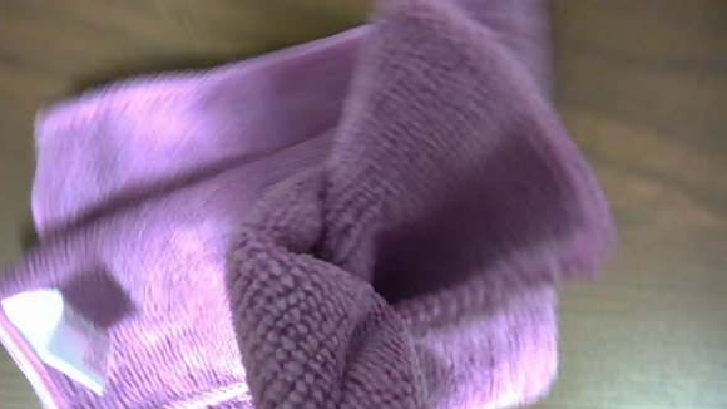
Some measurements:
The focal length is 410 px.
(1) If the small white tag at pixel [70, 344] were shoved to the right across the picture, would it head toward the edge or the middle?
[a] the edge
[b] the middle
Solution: b
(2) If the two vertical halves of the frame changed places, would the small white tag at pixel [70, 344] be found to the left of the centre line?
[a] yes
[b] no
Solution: b
